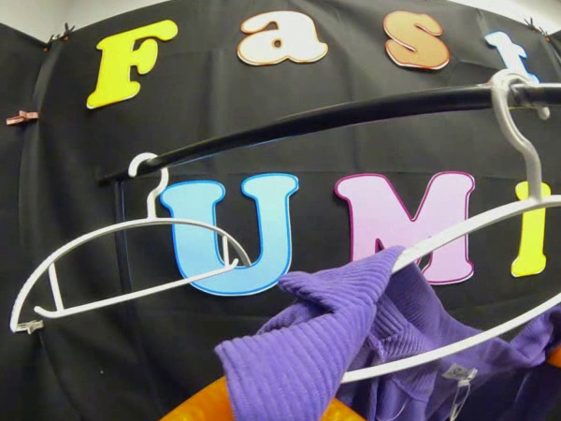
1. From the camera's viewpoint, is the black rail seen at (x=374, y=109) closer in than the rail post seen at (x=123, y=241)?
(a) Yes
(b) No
a
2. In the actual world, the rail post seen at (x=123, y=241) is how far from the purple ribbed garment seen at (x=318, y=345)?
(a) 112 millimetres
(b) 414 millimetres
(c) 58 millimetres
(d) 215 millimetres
b
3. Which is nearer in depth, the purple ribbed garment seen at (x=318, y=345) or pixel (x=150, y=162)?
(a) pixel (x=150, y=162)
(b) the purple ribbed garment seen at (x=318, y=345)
b
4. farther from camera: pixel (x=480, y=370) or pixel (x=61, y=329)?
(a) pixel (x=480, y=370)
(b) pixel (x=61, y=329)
b
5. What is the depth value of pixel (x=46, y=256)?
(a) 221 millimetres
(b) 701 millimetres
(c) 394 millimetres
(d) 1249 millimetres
b
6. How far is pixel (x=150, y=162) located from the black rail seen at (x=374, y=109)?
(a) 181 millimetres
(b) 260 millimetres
b
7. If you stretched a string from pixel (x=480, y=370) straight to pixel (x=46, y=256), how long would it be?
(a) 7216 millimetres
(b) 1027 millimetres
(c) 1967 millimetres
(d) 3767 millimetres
b
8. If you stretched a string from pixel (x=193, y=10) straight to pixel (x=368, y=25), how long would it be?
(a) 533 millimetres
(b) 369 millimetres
a
